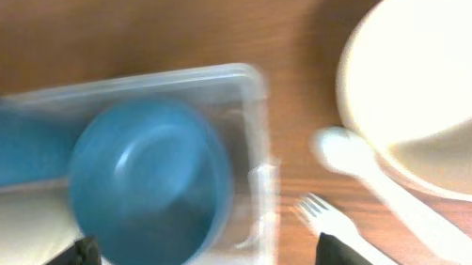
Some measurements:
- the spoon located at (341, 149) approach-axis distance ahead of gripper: 19.3cm.
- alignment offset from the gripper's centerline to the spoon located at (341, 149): Right 13.5cm / down 6.0cm.
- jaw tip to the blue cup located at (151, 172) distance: 25.3cm.
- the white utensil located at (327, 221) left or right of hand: Right.
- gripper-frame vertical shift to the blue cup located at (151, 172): Down 10.4cm.
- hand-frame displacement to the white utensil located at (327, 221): Right 12.2cm / down 12.3cm / forward 16.4cm.
